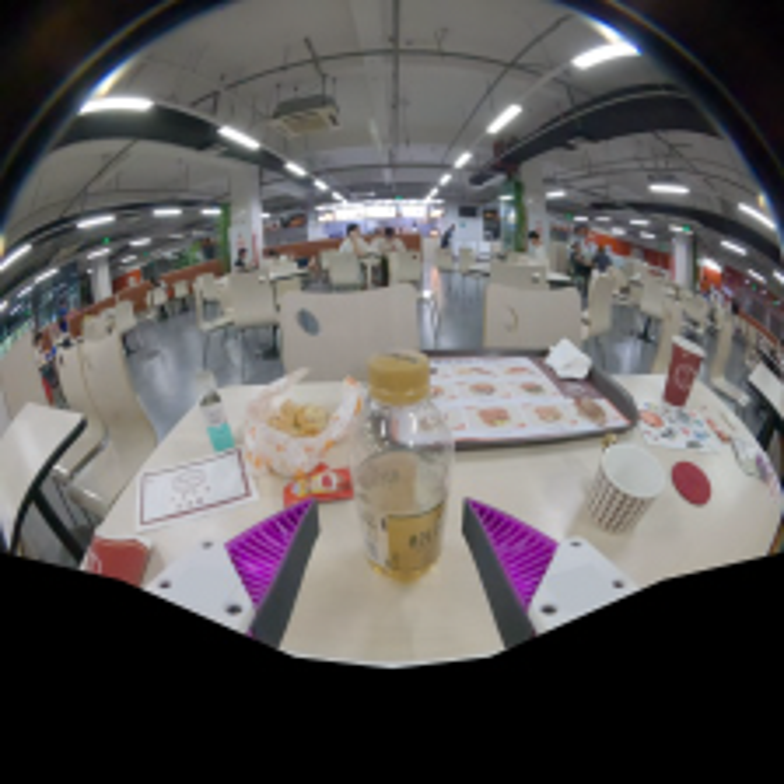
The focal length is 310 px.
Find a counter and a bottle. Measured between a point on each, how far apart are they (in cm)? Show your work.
Counter: pixel (561, 474), depth ~ 30.8 cm
Bottle: pixel (404, 491), depth ~ 15.2 cm
Difference across the image ~ 19.5 cm
Depth difference = 30.8 - 15.2 = 15.6 cm
Distance = sqrt(difference across the image**2 + depth difference**2) = sqrt(19.5**2 + 15.6**2) = 25.0 cm
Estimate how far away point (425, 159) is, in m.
5.423
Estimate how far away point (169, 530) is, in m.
0.234
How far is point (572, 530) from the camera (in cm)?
23.7
